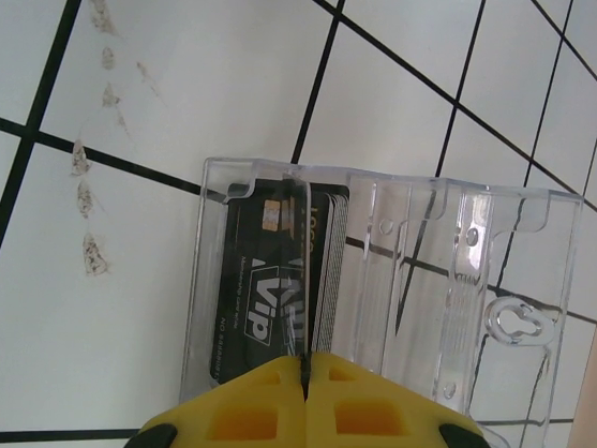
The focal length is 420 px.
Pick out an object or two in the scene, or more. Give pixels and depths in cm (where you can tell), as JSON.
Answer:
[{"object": "clear plastic box", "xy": [436, 273]}, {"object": "black card", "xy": [259, 285], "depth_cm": 15.7}]

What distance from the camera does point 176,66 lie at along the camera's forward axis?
0.159m

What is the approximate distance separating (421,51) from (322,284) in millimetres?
161

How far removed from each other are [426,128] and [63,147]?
0.185 m

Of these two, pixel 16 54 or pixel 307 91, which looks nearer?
pixel 16 54

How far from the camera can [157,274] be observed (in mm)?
164

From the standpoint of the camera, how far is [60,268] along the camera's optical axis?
14.4 cm

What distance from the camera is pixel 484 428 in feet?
1.047

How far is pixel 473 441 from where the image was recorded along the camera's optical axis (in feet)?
0.191

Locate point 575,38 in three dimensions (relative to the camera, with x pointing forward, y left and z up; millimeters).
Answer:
(331, -218, 146)

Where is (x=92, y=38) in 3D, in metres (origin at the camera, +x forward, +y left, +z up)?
(0.142, 0.070, 0.063)

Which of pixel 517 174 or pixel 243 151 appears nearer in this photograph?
pixel 243 151

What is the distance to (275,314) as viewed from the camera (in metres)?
0.151

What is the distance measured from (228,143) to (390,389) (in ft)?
0.417

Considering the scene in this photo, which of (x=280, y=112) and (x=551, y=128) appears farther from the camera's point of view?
(x=551, y=128)

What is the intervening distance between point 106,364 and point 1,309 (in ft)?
0.134

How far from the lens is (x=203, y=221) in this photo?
0.562 ft

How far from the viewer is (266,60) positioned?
0.180 metres
